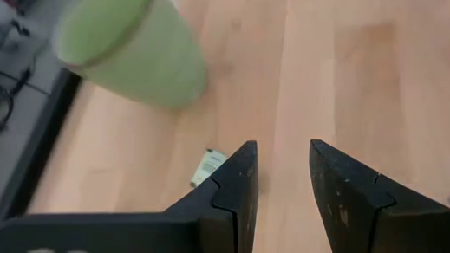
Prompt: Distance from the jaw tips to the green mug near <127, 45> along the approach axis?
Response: 7.9 cm

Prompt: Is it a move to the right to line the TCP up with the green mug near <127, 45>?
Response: No

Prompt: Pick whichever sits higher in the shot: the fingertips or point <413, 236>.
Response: The fingertips

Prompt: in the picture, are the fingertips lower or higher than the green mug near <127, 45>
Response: Lower

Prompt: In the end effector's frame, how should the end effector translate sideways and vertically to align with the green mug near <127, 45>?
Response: Left: 9.0 cm, then up: 2.8 cm

